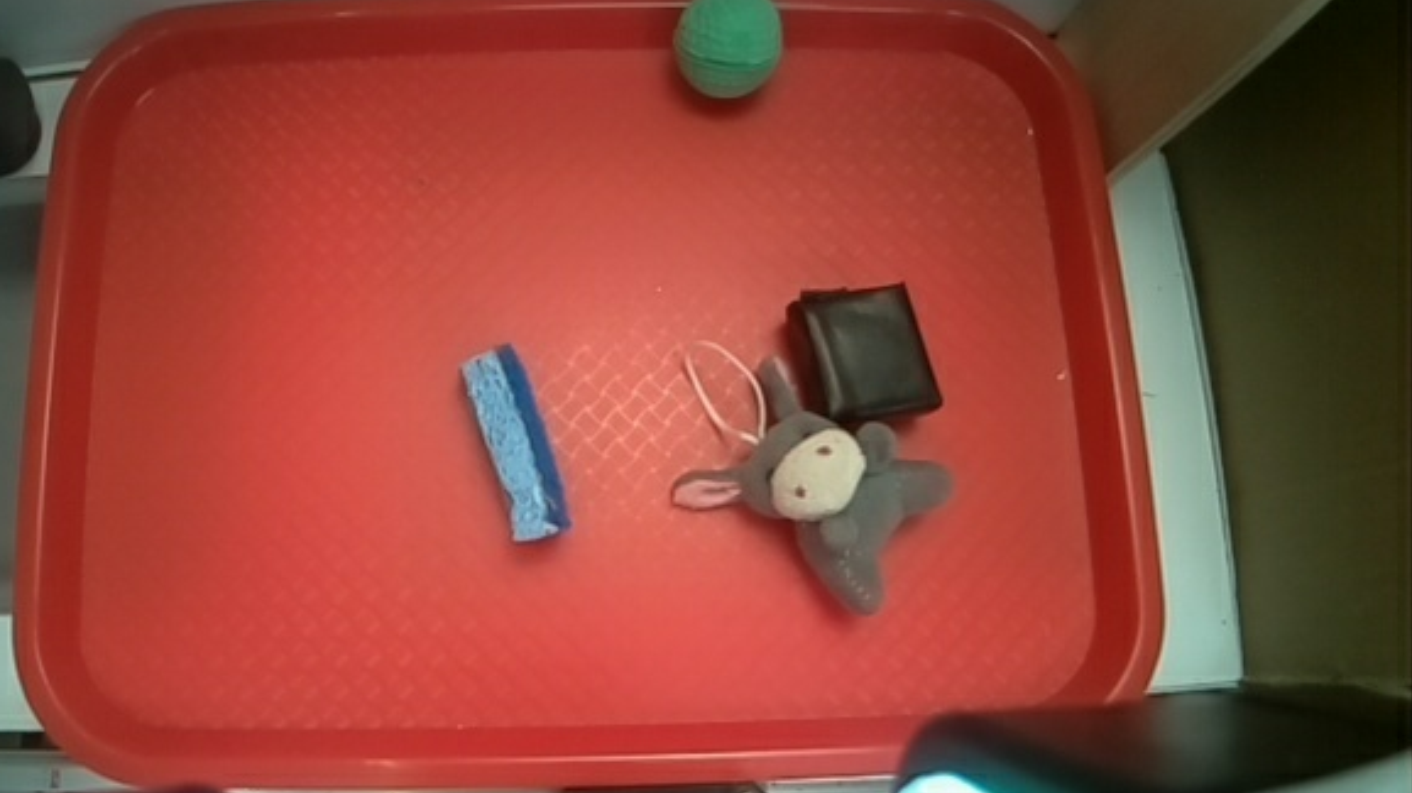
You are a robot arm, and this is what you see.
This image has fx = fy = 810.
### When the blue sponge is pulled away from the green knitted ball, which side of the blue sponge goes last, left or right? Return JSON.
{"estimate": "right"}

### If the gray animal's image x-coordinate (increasing rightward) were mistakenly reported using the blue sponge's, would the value be too small or too large? Return JSON.
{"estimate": "too small"}

